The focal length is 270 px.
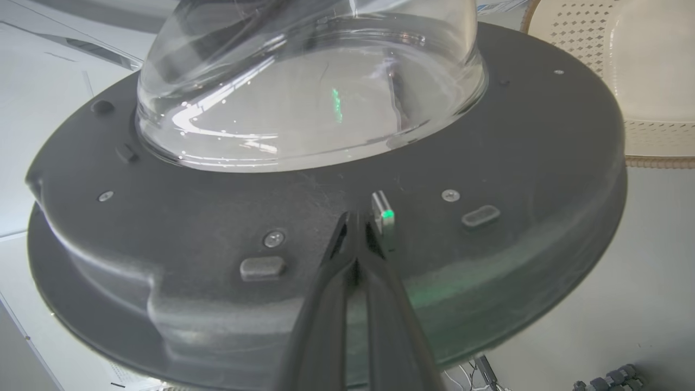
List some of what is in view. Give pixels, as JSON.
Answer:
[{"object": "door", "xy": [516, 163]}]

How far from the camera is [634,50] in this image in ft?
1.064

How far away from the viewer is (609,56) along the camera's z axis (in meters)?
0.334

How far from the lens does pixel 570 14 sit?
0.310m
